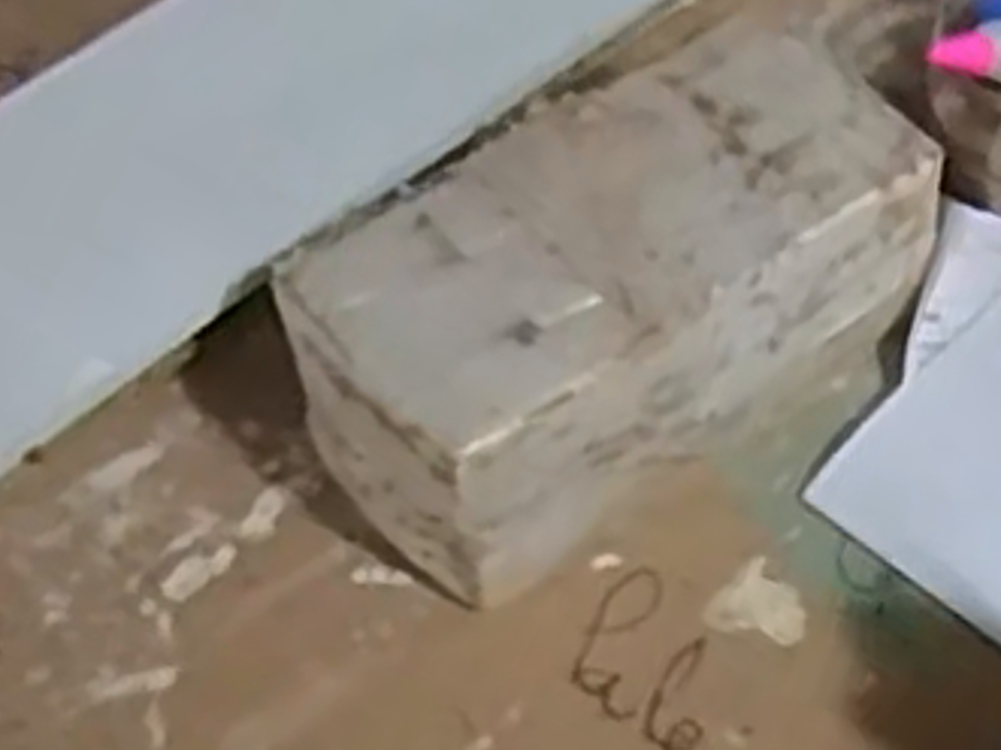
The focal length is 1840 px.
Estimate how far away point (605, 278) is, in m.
0.626
